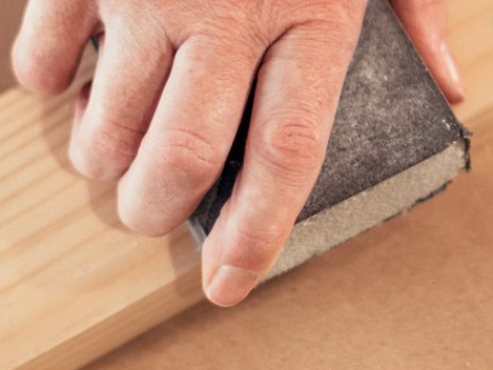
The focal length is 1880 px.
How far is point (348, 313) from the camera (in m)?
0.449
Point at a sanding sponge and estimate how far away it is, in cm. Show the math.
Pixel: (366, 146)
Edge pixels: (265, 278), (429, 76)
Size in pixels = sqrt((429 - 265)^2 + (278 - 76)^2) = 260 px
True size: about 5.8 cm
Distance = focal length * true size / size in pixels = 1880 * 5.8 / 260 = 41.9 cm
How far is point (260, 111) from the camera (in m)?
0.405
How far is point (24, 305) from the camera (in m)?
0.428
